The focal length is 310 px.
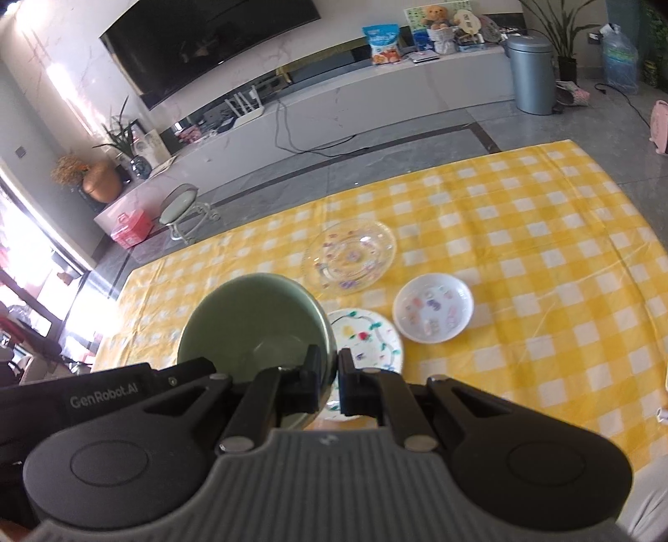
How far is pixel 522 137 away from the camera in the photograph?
1126mm

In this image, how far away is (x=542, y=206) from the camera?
0.396m

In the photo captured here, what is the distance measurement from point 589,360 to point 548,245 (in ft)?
0.572

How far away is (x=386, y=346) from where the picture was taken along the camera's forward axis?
1.202ft

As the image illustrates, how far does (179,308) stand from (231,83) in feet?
5.382

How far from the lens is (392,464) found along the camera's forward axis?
50mm

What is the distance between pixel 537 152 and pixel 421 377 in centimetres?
48.0

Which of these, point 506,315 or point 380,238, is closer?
point 506,315

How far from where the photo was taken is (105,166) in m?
1.873

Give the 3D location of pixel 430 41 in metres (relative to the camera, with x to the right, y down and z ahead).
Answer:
(0.562, -1.337, 1.302)

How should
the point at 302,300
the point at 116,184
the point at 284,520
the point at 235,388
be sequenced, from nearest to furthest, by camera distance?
the point at 284,520 → the point at 235,388 → the point at 302,300 → the point at 116,184

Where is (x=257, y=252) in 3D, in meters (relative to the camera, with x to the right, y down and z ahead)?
(-0.137, -0.055, 0.589)

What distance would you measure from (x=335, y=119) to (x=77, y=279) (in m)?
2.730

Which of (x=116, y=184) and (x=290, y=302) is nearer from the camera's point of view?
(x=290, y=302)

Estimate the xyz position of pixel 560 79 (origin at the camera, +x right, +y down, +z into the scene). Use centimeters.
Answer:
(134.3, -117.0, 115.0)

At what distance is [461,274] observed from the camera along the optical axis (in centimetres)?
39.1

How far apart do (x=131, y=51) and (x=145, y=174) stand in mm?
924

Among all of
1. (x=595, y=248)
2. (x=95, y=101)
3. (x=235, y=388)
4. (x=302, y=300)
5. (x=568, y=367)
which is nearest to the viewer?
(x=235, y=388)

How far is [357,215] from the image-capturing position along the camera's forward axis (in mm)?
542

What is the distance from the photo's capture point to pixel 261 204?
5.045 ft

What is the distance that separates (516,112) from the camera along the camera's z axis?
4.108 feet

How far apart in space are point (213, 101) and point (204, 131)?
238 mm

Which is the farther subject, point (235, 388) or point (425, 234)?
point (425, 234)
